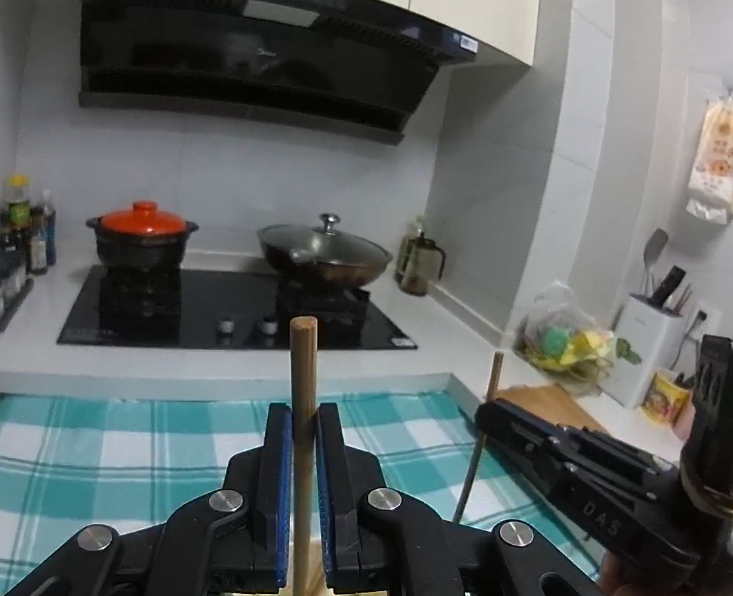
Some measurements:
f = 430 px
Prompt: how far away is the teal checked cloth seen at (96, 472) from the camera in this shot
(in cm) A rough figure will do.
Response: 46 cm

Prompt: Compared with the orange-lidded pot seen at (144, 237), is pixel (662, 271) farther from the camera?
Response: Yes

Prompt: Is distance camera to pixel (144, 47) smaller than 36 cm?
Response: No

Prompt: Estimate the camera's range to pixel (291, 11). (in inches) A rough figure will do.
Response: 29 in

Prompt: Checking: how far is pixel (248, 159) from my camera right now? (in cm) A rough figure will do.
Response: 109 cm

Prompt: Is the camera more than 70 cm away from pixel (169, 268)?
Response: Yes

